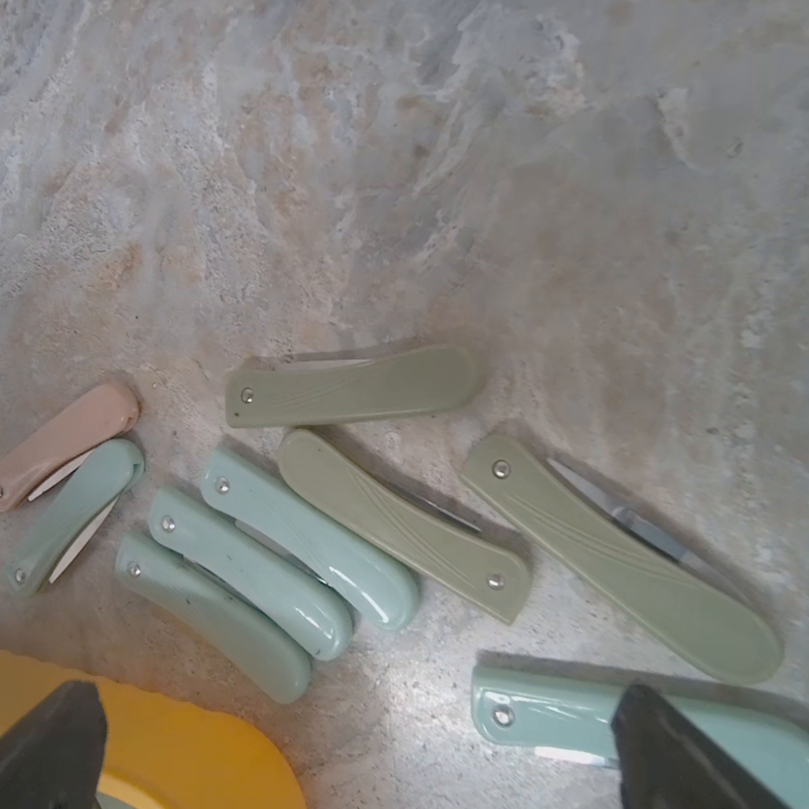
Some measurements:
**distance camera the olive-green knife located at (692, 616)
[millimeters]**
It's about 154mm away.

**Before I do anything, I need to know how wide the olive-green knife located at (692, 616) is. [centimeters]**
Around 1.9cm, I'd say.

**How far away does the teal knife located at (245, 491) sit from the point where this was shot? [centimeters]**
Roughly 20.9cm from the viewpoint.

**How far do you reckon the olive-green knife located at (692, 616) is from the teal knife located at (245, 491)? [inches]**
Best guess: 6.1in.

